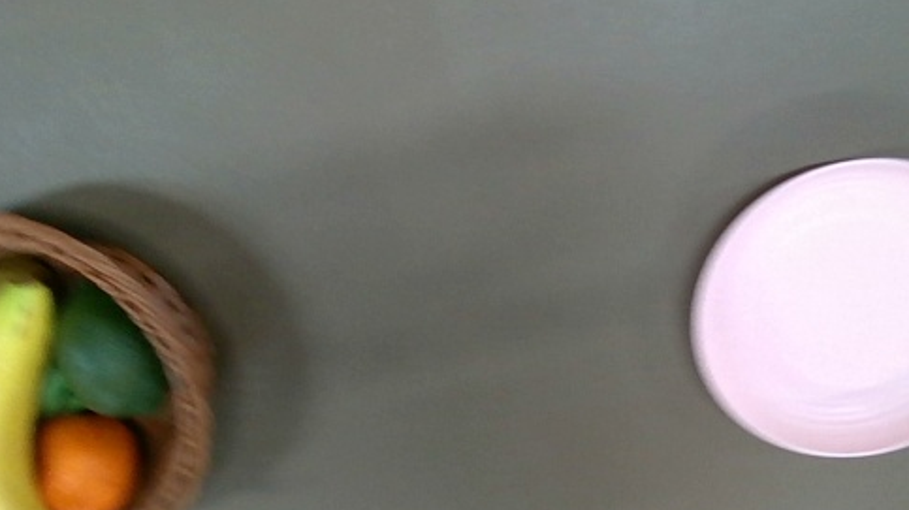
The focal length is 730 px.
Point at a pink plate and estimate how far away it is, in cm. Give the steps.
Location: (862, 298)
Edges: (861, 160), (861, 454)
Size in pixels = 454 - 160 = 294 px
Physical size ~ 19.4 cm
Distance = focal length * physical size / size in pixels = 730 * 19.4 / 294 = 48.2 cm
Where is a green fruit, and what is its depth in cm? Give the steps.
Location: (110, 366)
Edges: (64, 303), (144, 414)
Size in pixels = sqrt((144 - 64)**2 + (414 - 303)**2) = 137 px
Physical size ~ 8.3 cm
Distance = focal length * physical size / size in pixels = 730 * 8.3 / 137 = 44.2 cm
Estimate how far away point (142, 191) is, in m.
0.476
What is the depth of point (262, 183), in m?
0.469
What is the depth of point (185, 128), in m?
0.460
